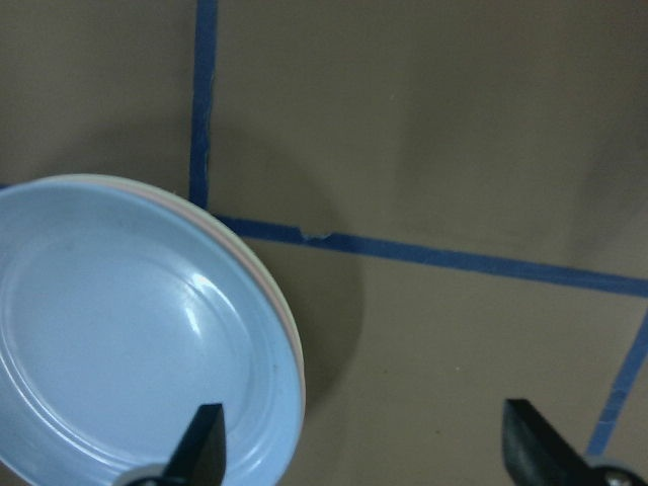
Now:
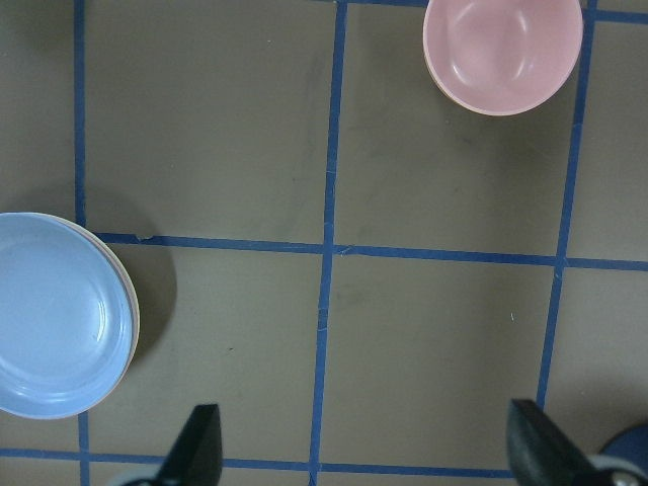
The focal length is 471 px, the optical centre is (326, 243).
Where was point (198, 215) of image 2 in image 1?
[428, 203]
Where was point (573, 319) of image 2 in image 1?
out of view
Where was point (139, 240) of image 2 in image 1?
[305, 239]
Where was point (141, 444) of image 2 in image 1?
out of view
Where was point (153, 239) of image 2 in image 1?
[332, 240]
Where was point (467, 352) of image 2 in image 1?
out of view
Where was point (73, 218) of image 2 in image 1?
[184, 187]
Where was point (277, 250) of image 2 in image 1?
[567, 283]
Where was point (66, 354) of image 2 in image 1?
[159, 415]
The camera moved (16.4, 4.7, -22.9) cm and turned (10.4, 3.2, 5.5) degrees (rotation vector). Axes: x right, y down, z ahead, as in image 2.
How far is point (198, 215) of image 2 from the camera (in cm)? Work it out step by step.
In image 1: (428, 203)
Lens distortion: small
Without the rotation = (428, 203) rotated by (-10.4, -3.2, -5.5) degrees = (401, 280)
Disparity in x = 401 - 198 = 203 px
Pixels from centre = 401 - 326 = 75 px
Depth = (focal length · move right - pixels from centre · move ahead) / disparity = (471 · 16.4 - 75 · (-22.9)) / 203 = (7724.4 - (-1717.5)) / 203 = 9441.9 / 203 = 46.5 cm
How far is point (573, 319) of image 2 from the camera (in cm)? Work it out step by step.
In image 1: out of view, so can't triangulate
Depth ≈ 48.5 cm
